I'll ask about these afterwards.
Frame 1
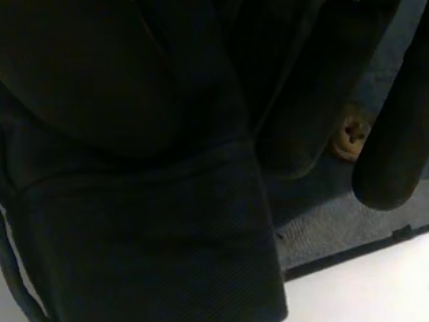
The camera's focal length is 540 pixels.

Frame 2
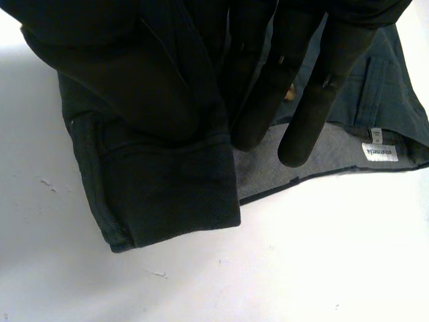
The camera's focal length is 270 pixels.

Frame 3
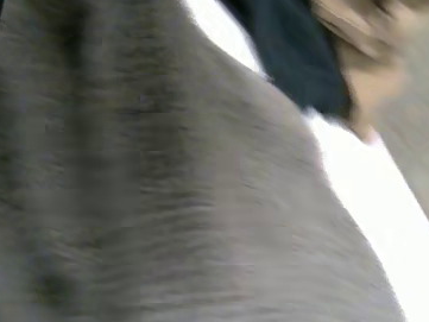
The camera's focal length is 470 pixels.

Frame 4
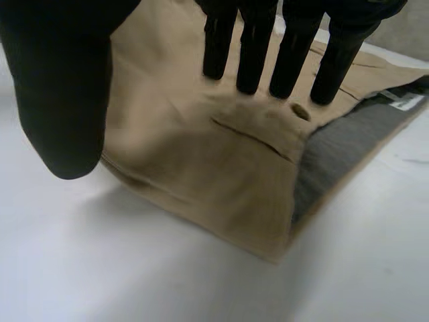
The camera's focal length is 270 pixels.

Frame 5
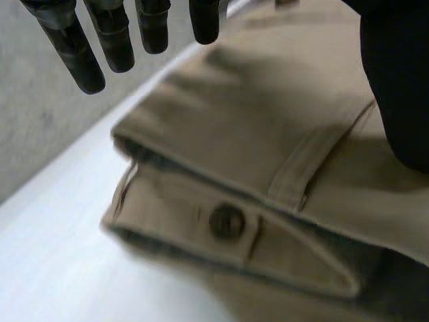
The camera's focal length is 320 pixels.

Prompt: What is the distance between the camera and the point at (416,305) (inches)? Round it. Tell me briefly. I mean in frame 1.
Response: 7 inches or so.

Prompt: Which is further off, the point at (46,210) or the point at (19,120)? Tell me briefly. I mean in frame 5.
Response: The more distant is the point at (19,120).

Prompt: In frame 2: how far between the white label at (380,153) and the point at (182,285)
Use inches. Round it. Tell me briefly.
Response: Straight line: 9 inches.

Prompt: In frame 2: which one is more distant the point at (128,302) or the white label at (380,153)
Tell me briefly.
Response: The white label at (380,153) sits farther back.

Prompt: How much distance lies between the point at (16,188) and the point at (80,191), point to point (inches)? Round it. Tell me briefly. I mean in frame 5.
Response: Around 12 inches, point to point.

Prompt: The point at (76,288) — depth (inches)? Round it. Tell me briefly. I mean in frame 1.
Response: Depth: 4 inches.

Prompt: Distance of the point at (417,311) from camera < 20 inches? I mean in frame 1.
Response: yes

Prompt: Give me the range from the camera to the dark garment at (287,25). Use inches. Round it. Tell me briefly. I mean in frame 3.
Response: Around 18 inches.

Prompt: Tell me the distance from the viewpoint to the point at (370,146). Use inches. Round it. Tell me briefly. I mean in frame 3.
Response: It's about 26 inches away.

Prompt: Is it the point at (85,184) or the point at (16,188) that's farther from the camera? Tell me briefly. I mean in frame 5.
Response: Farther: the point at (16,188)

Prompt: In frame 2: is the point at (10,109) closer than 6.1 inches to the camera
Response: yes

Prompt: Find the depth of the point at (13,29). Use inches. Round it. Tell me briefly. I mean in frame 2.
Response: 4 inches, roughly.

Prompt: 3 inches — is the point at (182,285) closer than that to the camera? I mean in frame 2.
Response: no

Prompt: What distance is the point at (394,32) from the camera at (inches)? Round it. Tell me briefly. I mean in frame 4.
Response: About 24 inches from the camera.

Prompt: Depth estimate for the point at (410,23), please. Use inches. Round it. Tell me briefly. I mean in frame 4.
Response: Approximately 23 inches.

